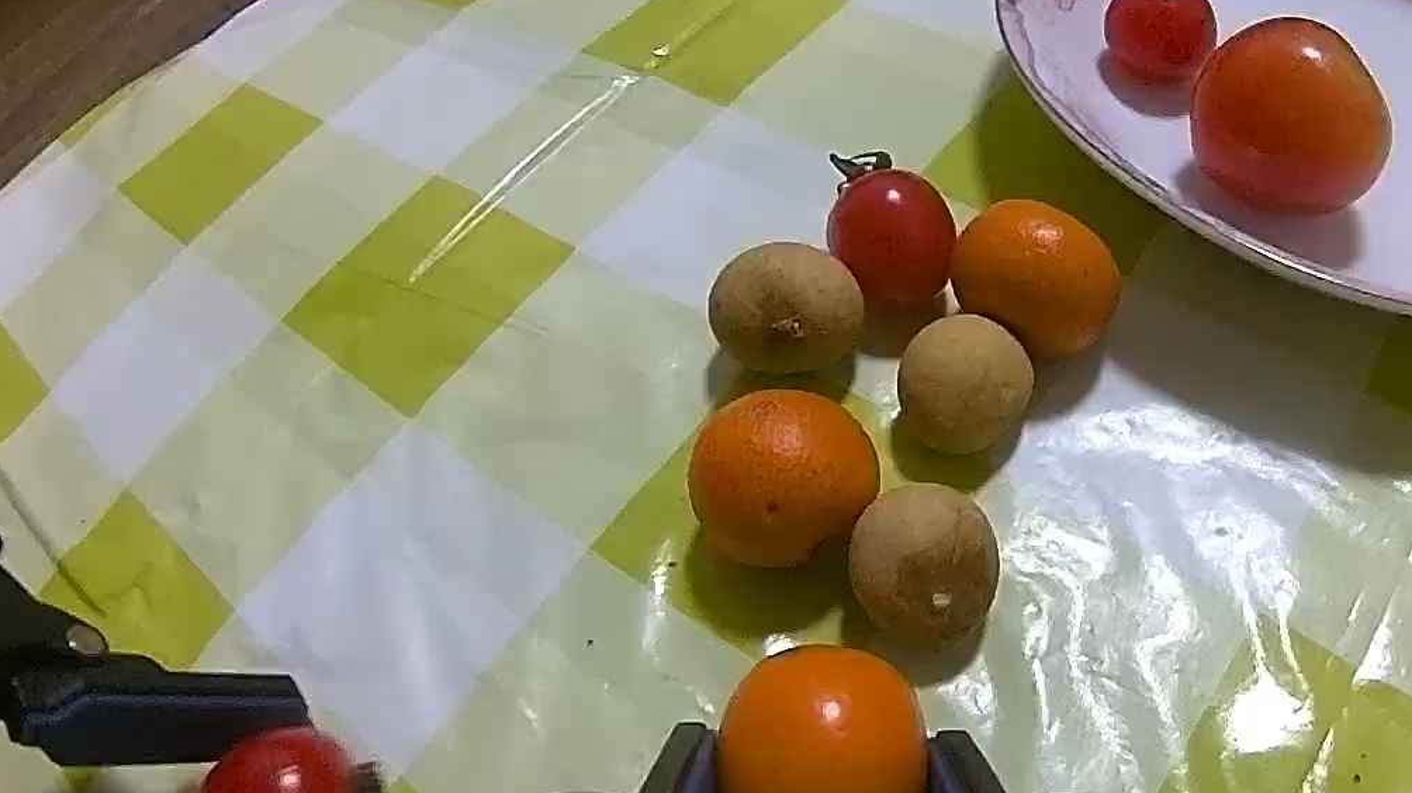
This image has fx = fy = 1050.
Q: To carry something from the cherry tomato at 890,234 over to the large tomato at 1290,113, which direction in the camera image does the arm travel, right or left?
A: right
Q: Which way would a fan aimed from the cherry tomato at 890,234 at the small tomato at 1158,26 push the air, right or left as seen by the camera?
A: right
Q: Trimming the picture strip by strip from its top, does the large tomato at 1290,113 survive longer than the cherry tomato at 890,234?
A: no
